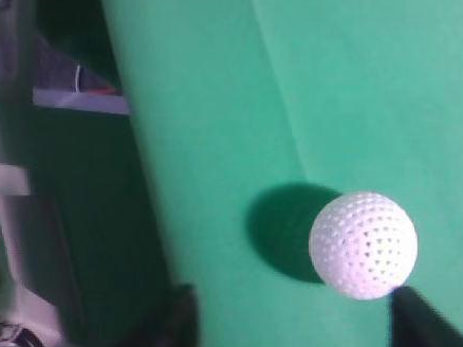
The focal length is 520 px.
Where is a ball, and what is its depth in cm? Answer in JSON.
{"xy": [365, 244], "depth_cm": 18.5}
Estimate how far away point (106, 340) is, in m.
0.276
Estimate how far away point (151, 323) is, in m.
0.095
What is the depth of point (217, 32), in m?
0.233
